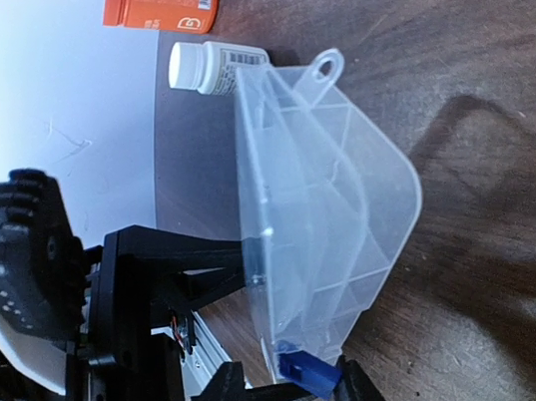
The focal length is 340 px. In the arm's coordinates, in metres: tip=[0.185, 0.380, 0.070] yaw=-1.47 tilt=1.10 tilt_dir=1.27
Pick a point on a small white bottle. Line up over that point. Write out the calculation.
Small white bottle: at (204, 68)
Spot straight below the gripper: (415, 327)
Gap right in the image ≈ -0.109 m
Gap up in the image ≈ 0.124 m
Image right, in the arm's axes = (cos(yaw), sin(yaw)) = (cos(-1.47), sin(-1.47)) = (0.101, -0.995)
Image up, in the arm's axes = (-sin(yaw), cos(yaw)) = (0.995, 0.101)
Move = gap right × image right + gap up × image up = -0.109 × (0.101, -0.995) + 0.124 × (0.995, 0.101) = (0.112, 0.121) m
New position = tip + move = (0.185, 0.380) + (0.112, 0.121) = (0.297, 0.501) m
Distance to move = √(0.112² + 0.121²) = 0.165 m
Lined up before the move (within 0.02 m)? 0.165 ≥ 0.02, so no
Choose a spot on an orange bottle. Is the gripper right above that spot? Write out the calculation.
Orange bottle: at (140, 2)
Spot straight below the gripper: (415, 327)
Gap right in the image ≈ -0.207 m
Gap up in the image ≈ 0.218 m
Image right, in the arm's axes = (cos(yaw), sin(yaw)) = (cos(-1.47), sin(-1.47)) = (0.101, -0.995)
Image up, in the arm's axes = (-sin(yaw), cos(yaw)) = (0.995, 0.101)
Move = gap right × image right + gap up × image up = -0.207 × (0.101, -0.995) + 0.218 × (0.995, 0.101) = (0.196, 0.228) m
New position = tip + move = (0.185, 0.380) + (0.196, 0.228) = (0.381, 0.608) m
Distance to move = √(0.196² + 0.228²) = 0.301 m
Lined up (within 0.02 m)? 0.301 ≥ 0.02, so no
